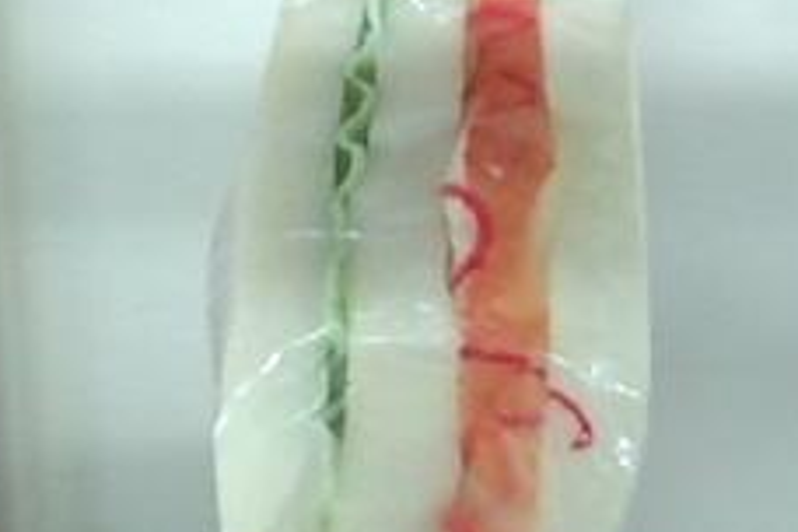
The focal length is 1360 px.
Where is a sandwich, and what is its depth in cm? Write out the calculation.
Pixel: (428, 456)
Endpoints: (218, 488), (631, 488)
Size in pixels = 631 - 218 = 413 px
Real size: about 4.1 cm
Depth = focal length * real size / size in pixels = 1360 * 4.1 / 413 = 13.5 cm
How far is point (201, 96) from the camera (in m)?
0.281
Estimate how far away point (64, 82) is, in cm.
27.7
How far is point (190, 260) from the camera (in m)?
0.290
